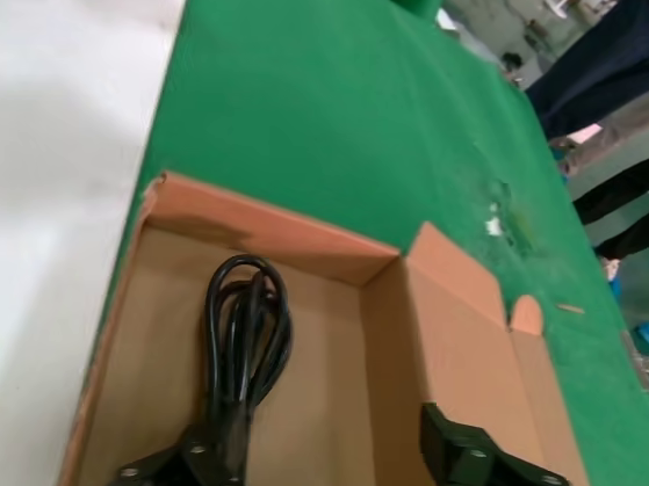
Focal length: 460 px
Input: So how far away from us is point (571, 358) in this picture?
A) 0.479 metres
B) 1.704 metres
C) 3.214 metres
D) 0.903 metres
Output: A
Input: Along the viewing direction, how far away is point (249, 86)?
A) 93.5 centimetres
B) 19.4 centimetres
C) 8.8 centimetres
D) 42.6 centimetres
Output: D
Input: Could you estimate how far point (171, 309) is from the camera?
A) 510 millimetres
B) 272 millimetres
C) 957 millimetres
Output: B
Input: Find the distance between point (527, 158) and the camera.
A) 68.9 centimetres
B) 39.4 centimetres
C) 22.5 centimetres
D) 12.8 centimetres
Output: A
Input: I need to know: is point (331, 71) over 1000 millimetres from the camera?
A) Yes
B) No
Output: B
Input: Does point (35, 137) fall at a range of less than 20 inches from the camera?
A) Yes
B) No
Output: A
